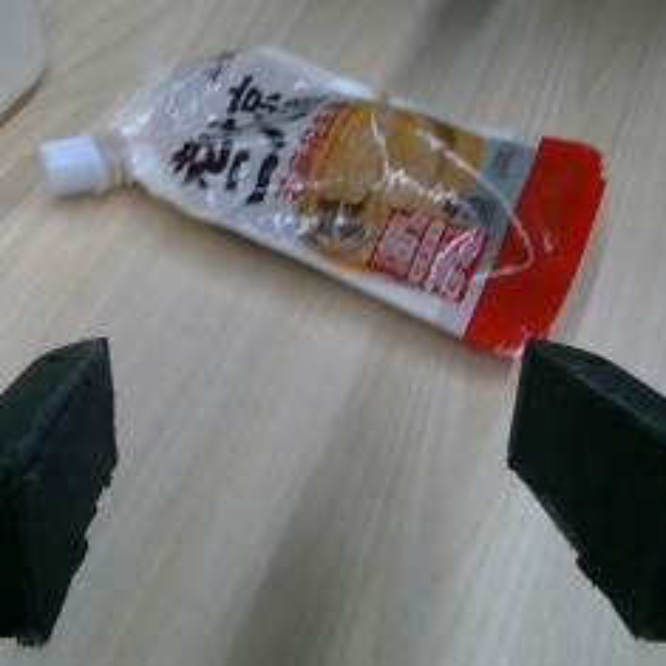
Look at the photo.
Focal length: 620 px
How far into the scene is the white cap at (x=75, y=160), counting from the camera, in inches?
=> About 7.7 in.
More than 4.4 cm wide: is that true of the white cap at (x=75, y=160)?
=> No.
